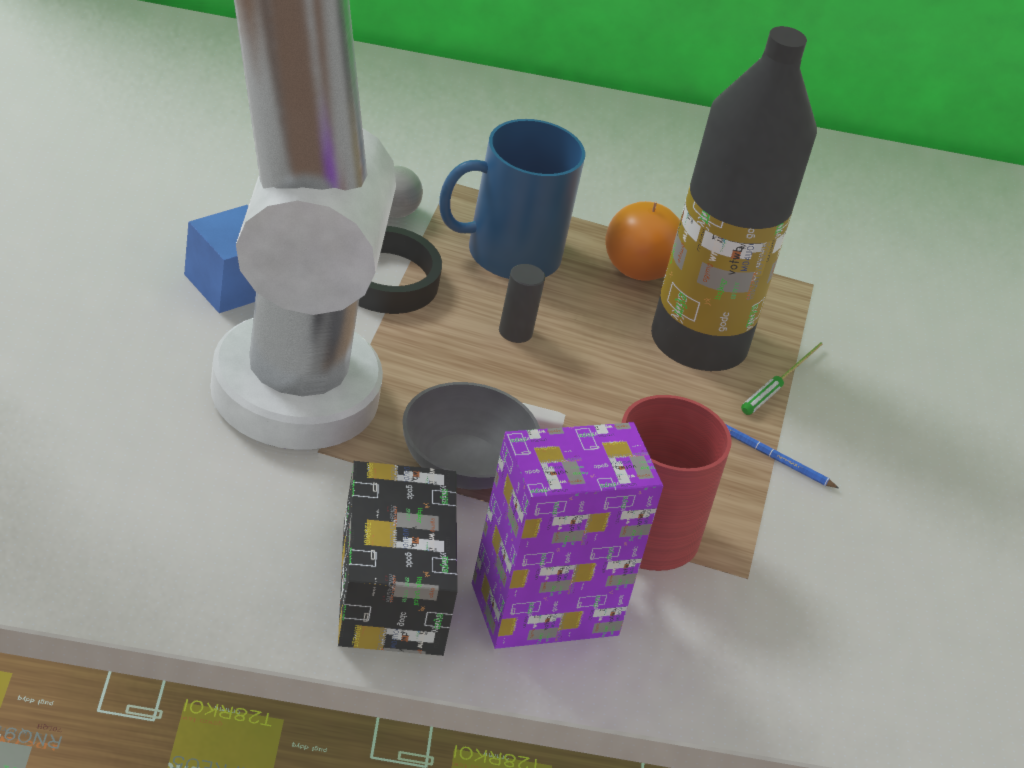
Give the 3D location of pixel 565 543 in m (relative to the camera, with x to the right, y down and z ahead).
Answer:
(0.038, 0.112, 1.469)

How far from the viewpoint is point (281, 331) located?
1607 millimetres

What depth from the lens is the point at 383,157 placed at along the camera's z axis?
159.4cm

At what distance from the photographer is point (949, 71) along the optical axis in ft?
6.866

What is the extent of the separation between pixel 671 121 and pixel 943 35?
0.280 m

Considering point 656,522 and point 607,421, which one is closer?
point 656,522

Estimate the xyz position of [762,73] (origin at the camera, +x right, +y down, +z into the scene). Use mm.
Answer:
(197, -245, 1650)

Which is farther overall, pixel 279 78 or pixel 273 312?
pixel 273 312

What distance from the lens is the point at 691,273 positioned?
1754 mm

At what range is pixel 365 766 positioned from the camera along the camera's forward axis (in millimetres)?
2406

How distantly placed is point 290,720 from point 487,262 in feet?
2.626

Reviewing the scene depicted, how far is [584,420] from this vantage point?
5.686 feet

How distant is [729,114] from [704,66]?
0.458 meters

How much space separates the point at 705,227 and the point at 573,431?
312 mm

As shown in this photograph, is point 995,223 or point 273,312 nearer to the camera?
point 273,312

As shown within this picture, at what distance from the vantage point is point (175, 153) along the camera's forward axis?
6.298ft

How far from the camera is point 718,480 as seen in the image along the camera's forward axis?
1579mm
